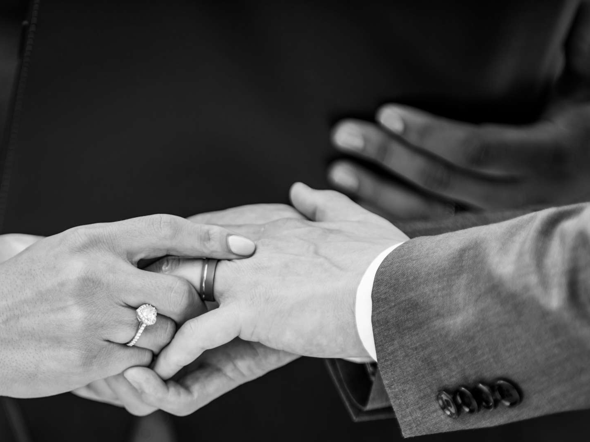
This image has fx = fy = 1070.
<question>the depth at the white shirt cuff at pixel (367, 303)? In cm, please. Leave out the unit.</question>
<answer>57.5</answer>
